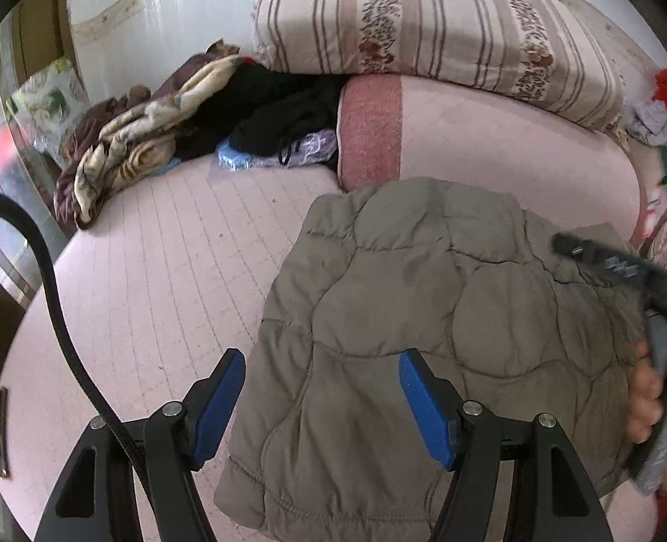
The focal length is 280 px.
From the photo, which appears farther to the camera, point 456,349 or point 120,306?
point 120,306

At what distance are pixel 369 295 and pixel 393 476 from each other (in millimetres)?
119

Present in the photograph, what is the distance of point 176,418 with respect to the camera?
5.8 centimetres

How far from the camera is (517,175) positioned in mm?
368

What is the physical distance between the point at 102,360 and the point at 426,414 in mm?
341

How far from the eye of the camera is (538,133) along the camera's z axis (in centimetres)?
33.5

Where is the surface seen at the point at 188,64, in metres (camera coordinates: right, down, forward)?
(-0.333, -0.495, 0.447)

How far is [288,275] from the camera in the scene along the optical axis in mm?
221

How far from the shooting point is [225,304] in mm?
287

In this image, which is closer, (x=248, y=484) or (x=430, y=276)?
(x=248, y=484)

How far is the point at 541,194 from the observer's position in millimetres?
374

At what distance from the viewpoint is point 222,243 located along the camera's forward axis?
34.7cm

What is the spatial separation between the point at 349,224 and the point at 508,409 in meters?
0.194

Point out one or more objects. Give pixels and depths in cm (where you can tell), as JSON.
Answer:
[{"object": "pink bed cover", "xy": [154, 295], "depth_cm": 29.1}, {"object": "black cable", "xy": [51, 286]}, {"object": "pink bolster", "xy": [482, 151], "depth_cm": 36.4}, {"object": "striped quilt", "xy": [437, 35]}, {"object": "olive-grey quilted jacket", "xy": [414, 340], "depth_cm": 16.0}]

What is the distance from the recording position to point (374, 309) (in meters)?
0.182

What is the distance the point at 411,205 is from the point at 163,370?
28.9 cm

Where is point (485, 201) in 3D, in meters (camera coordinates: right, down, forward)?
(0.139, -0.064, 0.219)

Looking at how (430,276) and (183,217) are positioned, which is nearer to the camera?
(430,276)
